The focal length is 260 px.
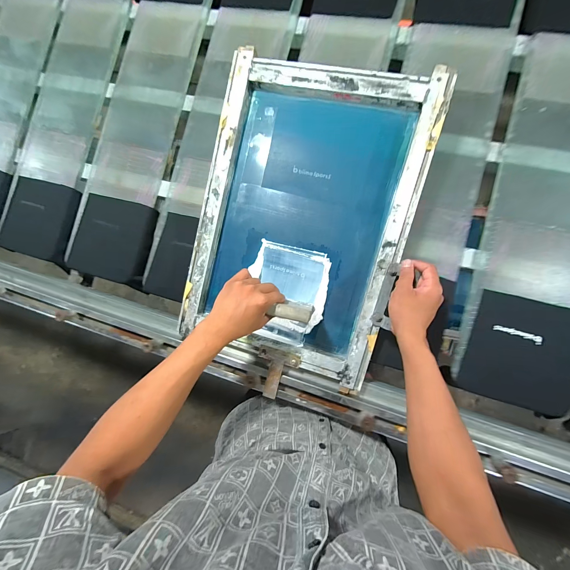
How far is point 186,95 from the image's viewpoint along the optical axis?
62.7cm

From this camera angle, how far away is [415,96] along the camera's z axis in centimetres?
43.4

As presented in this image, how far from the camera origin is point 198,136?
24.22 inches

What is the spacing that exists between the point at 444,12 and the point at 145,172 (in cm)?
77.9

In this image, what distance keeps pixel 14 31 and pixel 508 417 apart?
2126mm

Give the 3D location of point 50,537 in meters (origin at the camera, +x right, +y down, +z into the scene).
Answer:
(-0.185, 0.200, 0.202)

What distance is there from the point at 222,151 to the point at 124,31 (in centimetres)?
51.7

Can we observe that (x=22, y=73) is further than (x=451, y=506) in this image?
Yes

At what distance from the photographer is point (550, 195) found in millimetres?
479

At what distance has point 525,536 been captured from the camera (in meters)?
1.15

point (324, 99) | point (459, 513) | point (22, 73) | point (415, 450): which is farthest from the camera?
point (22, 73)

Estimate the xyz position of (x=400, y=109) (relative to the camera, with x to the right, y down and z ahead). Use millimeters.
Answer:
(207, -316, 459)

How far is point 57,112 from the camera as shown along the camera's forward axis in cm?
68.0

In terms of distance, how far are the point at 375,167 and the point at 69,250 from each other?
753 millimetres

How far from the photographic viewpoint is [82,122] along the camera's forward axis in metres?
0.66

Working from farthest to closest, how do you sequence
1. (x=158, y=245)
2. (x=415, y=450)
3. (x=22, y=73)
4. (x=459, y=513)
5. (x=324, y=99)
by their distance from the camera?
(x=22, y=73), (x=158, y=245), (x=324, y=99), (x=415, y=450), (x=459, y=513)

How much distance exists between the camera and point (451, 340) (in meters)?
0.50

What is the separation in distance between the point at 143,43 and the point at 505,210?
0.94m

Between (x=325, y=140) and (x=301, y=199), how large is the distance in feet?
0.38

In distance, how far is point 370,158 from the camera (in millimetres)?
478

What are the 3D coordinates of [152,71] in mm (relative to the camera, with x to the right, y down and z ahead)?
(-333, -538, 642)

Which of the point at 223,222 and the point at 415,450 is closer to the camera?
the point at 415,450

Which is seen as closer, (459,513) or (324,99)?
(459,513)
